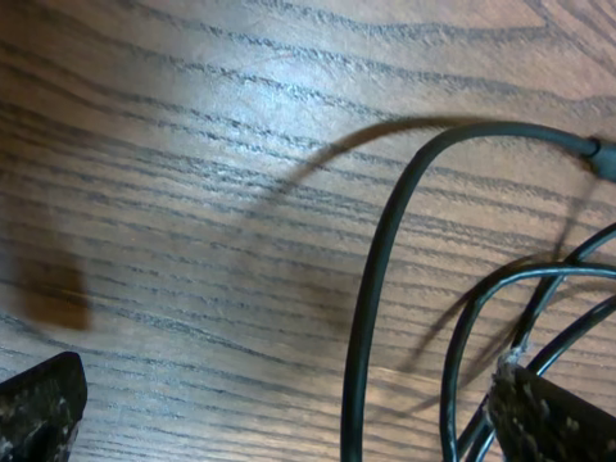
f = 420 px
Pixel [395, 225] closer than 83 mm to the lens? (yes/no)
No

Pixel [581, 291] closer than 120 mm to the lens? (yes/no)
No

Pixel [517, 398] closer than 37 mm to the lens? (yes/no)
No

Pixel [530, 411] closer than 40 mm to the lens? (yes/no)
No

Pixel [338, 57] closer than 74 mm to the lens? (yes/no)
No

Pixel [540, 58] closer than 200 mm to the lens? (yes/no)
Yes

